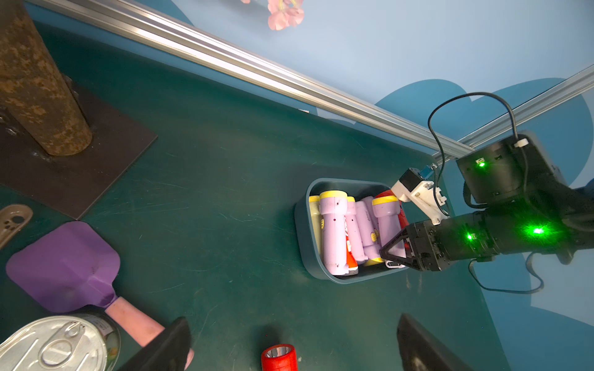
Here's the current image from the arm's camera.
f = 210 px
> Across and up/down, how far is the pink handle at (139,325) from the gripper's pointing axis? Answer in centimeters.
16.2cm to the left and 12.2cm down
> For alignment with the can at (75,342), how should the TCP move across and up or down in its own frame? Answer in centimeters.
18.1cm to the left and 8.9cm down
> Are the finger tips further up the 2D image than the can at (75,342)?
yep
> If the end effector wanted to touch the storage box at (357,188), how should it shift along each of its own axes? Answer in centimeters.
13.0cm to the right, 8.7cm down and 31.8cm forward
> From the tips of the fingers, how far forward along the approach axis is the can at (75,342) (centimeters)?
3.9cm
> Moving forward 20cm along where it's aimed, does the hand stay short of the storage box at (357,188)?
yep
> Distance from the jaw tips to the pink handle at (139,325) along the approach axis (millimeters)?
75mm
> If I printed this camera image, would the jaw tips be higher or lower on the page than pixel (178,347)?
higher
